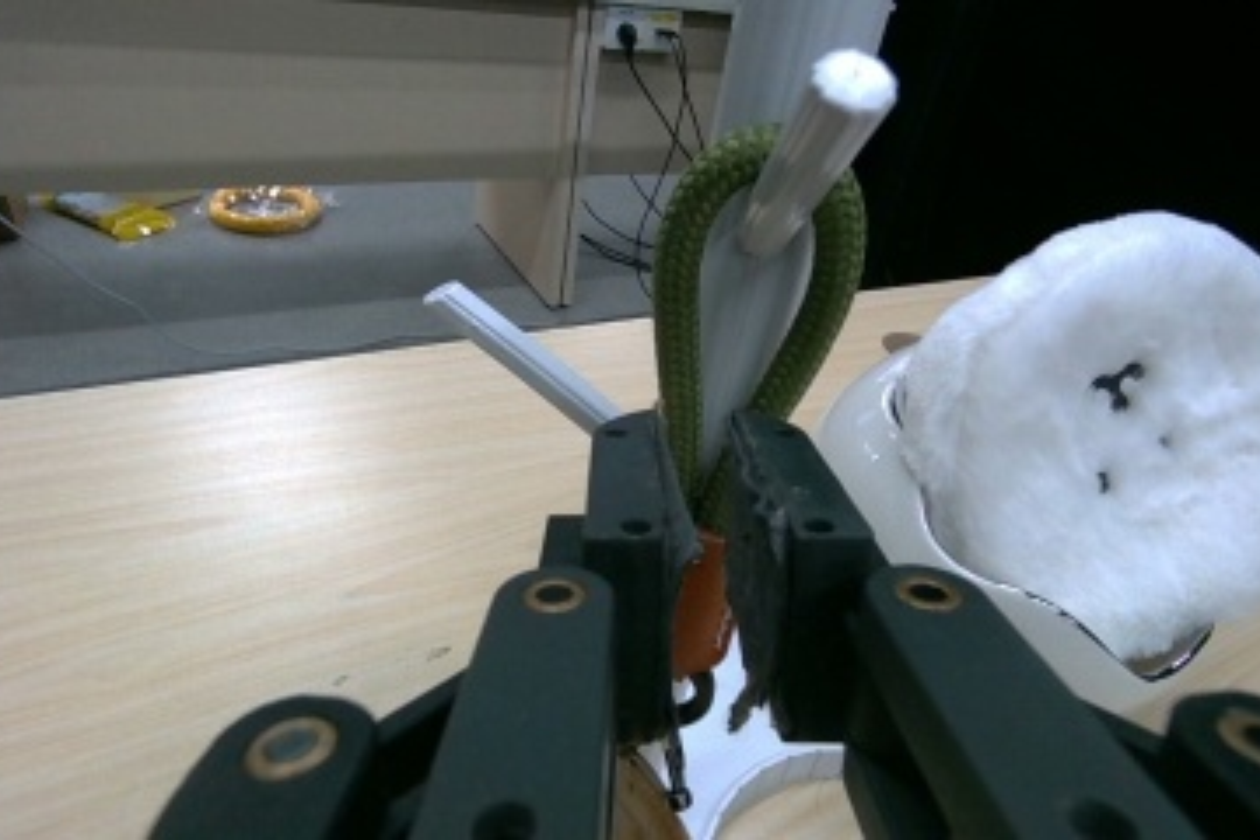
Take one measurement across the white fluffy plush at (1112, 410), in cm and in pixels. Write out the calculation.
True span ≈ 12.3 cm
Edges: (1039, 250), (1208, 619)
Apparent span = √((1208 − 1039)² + (619 − 250)²) = 406 px
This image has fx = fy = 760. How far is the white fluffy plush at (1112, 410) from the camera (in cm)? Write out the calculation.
Distance from the camera = focal length × true span / apparent span = 760 × 12.3 / 406 = 23.0 cm
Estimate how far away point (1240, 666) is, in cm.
31.5
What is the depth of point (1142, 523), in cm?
23.0
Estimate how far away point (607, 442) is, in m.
0.10
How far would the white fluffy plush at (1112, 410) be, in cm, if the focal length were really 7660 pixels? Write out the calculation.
Distance from the camera = focal length × true span / apparent span = 7660 × 12.3 / 406 = 232.1 cm
